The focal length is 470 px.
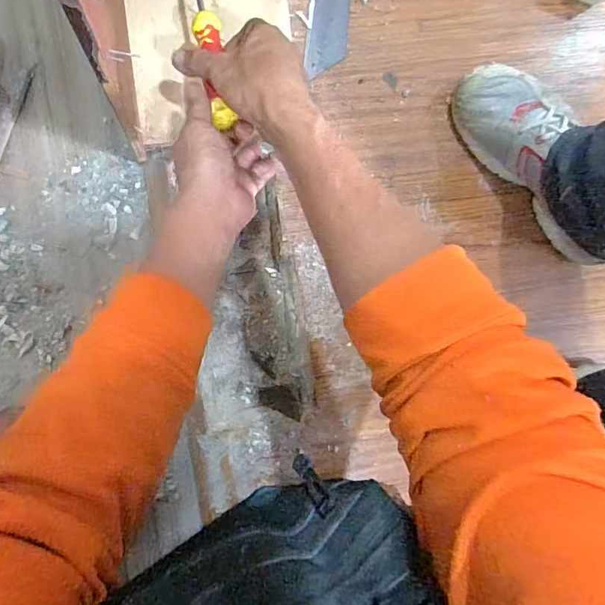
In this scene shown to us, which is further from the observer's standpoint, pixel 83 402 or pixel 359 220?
pixel 359 220

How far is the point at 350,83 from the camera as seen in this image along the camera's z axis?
0.578 meters

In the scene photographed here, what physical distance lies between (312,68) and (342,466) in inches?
19.35

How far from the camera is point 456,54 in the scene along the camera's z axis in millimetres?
610

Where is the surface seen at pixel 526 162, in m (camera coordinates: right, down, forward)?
(0.257, -0.167, 0.572)

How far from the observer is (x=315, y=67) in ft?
1.864

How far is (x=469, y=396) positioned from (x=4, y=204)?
51.2cm

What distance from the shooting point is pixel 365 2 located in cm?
57.0

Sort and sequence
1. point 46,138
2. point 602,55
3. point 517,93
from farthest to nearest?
point 602,55 → point 517,93 → point 46,138

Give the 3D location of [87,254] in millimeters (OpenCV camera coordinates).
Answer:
(-255, -57, 519)

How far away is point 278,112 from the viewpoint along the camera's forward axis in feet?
1.137

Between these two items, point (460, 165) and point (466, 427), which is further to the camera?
point (460, 165)

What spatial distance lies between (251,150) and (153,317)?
0.616 feet

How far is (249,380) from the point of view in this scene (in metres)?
0.618

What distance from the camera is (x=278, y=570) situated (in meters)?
0.269

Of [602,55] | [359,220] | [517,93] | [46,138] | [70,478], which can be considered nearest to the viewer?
[70,478]

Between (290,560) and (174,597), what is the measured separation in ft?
0.215

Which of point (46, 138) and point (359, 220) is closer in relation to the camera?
point (359, 220)

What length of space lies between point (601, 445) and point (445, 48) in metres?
0.536

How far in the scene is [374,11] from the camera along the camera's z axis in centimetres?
57.5

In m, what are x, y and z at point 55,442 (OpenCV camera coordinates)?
(-0.139, 0.078, 0.252)

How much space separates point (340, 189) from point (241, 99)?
12.3 centimetres

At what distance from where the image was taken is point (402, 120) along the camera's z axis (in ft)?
1.943
